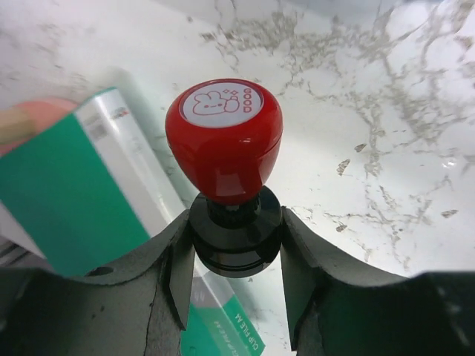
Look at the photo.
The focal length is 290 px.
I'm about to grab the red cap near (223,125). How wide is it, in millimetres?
33
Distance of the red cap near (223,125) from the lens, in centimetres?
8.0
